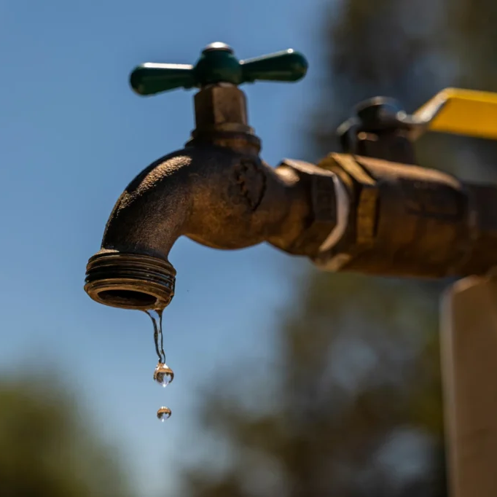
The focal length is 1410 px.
<question>Compute the real length of the pipe fitting at (130,280).</question>
<answer>2.4 cm.</answer>
<question>If you measured the green cross handle at (218,71) with a tape, what would you get along its longest side?</question>
<answer>5.6 cm.</answer>
<question>What's the distance to the brass outdoor faucet from the camera position?</question>
<answer>46.1 cm.</answer>
<question>Which has the larger depth value, the pipe fitting at (130,280) or the green cross handle at (218,71)?</question>
<answer>The green cross handle.</answer>
